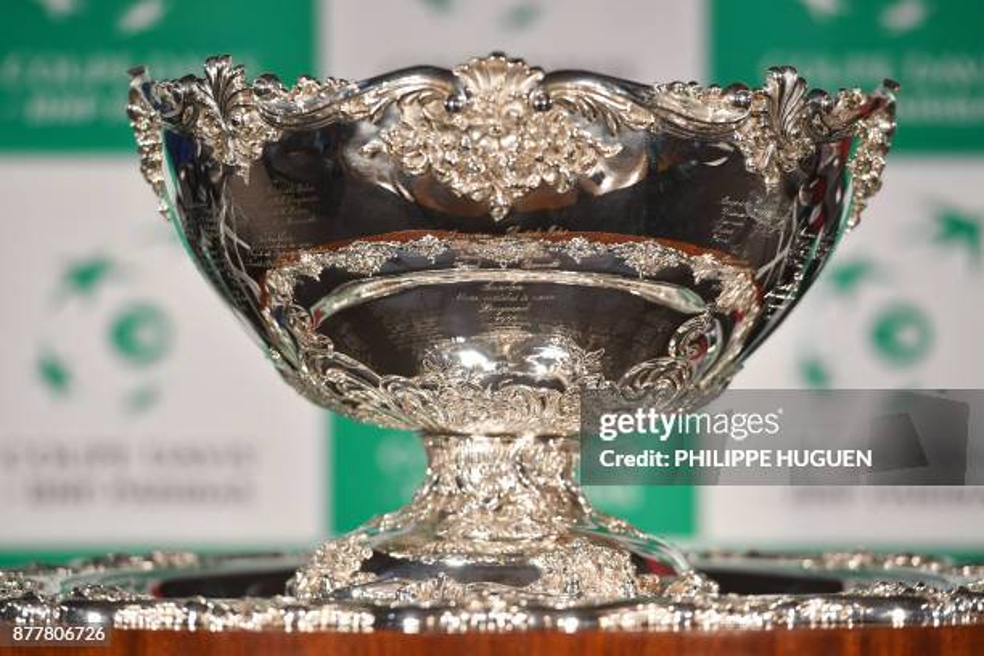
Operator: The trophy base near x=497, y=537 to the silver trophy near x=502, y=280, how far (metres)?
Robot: 0.19
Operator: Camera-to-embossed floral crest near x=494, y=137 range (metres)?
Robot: 1.43
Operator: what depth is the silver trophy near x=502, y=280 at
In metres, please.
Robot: 1.48
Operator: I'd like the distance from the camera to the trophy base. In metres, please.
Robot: 1.58
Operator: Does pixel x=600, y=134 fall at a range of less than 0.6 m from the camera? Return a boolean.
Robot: false
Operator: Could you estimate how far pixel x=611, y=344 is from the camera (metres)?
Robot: 1.53
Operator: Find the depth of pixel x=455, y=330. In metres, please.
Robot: 1.52
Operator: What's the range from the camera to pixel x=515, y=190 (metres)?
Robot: 1.44
